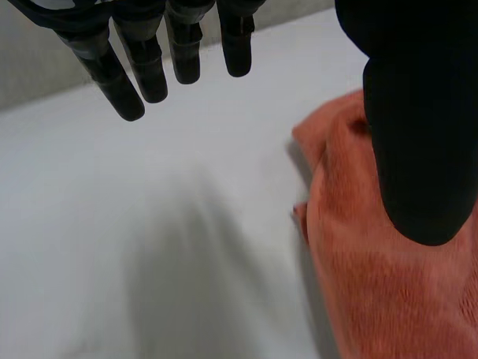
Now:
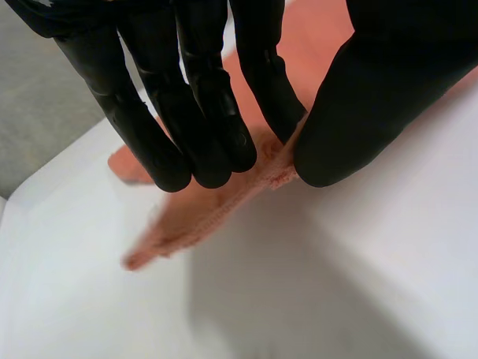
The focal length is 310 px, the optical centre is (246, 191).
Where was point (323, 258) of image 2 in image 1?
[166, 286]
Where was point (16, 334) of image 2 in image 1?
out of view
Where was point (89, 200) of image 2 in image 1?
[11, 170]
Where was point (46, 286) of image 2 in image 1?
out of view
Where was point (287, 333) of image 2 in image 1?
[111, 338]
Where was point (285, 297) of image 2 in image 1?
[124, 309]
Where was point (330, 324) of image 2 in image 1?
[144, 339]
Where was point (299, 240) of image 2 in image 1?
[157, 266]
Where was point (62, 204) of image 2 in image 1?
out of view
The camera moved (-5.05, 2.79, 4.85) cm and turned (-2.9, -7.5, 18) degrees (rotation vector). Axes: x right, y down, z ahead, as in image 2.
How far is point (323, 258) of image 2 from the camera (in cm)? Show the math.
Match in image 1: (166, 286)
Lens distortion: small
Without the rotation = (166, 286) rotated by (2.9, 7.5, -18) degrees = (238, 281)
Parallax in x = 238 - 323 = -85 px
Pixels from centre = 238 - 246 = -8 px
Depth = (focal length × move right - pixels from centre × move ahead) / parallax = (310 × (-5.05) - (-8) × 4.85) / (-85) = (-1565.5 - (-38.8)) / (-85) = -1526.7 / (-85) = 18.0 cm
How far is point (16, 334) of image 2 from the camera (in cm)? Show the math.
Match in image 1: out of view, so can't triangulate
Depth by eye ≈ 28.1 cm
